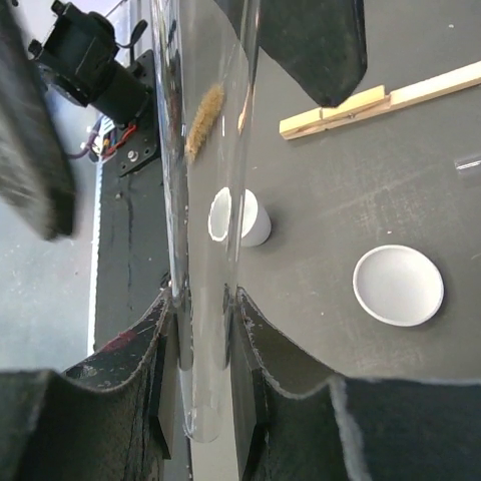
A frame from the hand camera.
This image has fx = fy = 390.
I'm curious how wide the small white cup-like dish @ (398, 285) is. Round it. Answer in a sentence.

The width across the small white cup-like dish @ (398, 285) works out to 0.05 m.

